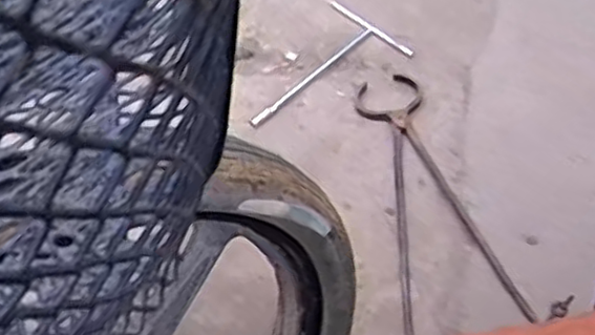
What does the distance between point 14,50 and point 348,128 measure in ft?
2.897

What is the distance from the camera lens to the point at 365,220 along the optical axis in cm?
101.9

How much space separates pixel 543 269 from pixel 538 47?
1.282 feet

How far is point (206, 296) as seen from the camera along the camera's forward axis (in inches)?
37.83

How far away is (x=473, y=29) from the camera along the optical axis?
119.6 cm

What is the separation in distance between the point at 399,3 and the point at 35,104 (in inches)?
43.77

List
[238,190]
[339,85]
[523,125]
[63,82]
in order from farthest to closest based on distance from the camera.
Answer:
[339,85]
[523,125]
[238,190]
[63,82]

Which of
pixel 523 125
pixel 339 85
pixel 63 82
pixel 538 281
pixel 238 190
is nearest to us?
pixel 63 82

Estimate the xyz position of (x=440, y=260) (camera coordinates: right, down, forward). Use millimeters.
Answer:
(196, 128, 968)

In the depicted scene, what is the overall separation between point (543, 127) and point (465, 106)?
0.125 metres

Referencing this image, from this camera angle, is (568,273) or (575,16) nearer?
(568,273)

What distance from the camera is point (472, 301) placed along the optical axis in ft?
3.034

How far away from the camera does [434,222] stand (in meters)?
0.999

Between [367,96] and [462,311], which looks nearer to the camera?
[462,311]

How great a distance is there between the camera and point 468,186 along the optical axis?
1017 mm

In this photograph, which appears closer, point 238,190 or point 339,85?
point 238,190

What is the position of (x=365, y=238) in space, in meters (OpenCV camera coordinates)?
(0.097, 0.101, 1.000)

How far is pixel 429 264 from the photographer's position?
971 mm

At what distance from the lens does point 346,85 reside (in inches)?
46.19

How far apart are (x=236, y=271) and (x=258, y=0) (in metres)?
0.539

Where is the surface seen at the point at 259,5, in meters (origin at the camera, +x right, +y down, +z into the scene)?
(-0.067, -0.289, 1.281)

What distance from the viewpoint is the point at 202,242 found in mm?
614

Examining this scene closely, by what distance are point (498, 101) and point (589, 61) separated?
159mm
